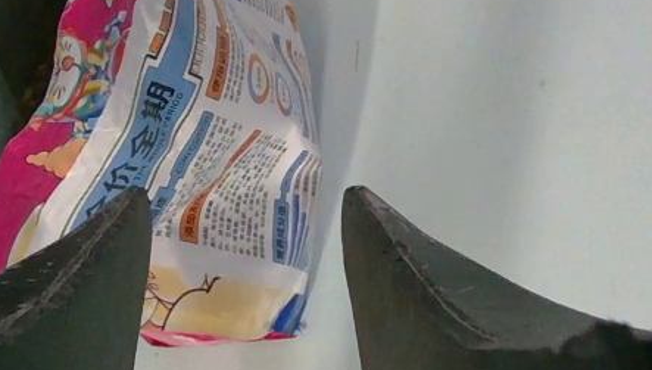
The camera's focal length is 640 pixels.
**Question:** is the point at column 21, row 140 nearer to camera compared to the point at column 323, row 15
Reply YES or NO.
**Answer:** YES

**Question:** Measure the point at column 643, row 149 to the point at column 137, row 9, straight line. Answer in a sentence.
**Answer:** A straight line from the point at column 643, row 149 to the point at column 137, row 9 would be 0.402 meters long.

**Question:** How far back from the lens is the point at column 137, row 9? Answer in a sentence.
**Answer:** The depth of the point at column 137, row 9 is 0.209 meters.

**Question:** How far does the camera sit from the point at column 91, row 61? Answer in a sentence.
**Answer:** The scene depth at the point at column 91, row 61 is 0.195 meters.

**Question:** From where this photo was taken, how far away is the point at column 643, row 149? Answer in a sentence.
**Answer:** The point at column 643, row 149 appears at a camera distance of 0.483 meters.

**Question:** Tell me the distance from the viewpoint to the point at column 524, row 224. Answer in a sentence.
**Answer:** In camera coordinates, the point at column 524, row 224 has a depth of 0.483 meters.

